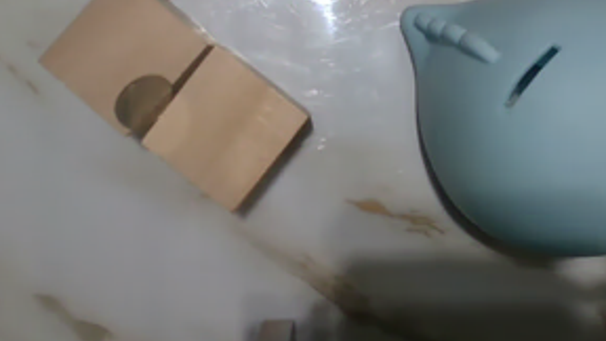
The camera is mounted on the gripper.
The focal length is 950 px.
Operator: Taking depth into account, what's the distance between pixel column 221, row 274 and pixel column 99, row 85? Report lengths in cm.
Robot: 10.8
Operator: Which is the more faraway one, pixel column 264, row 57 or pixel column 548, row 17?
Robot: pixel column 264, row 57
Operator: Now find how far pixel column 139, row 304 is from pixel column 360, row 66. Report lengths in cm.
Robot: 14.7
Operator: Compute the norm of the vector from pixel column 186, row 24 to pixel column 548, row 17. Report lengths in cm.
Robot: 14.2
Operator: Camera-wise, pixel column 139, row 304 or pixel column 186, row 24, which is closer?
Robot: pixel column 186, row 24
Operator: What distance separates pixel column 99, row 85 from the camera? Report lengths in cm.
Robot: 38.0
Operator: I want to know how far pixel column 221, row 274 is from the camera. Report lengths in cm.
Robot: 43.6
Operator: Pixel column 360, row 66 is how far from the camera? Report lengths in cm.
Robot: 42.5
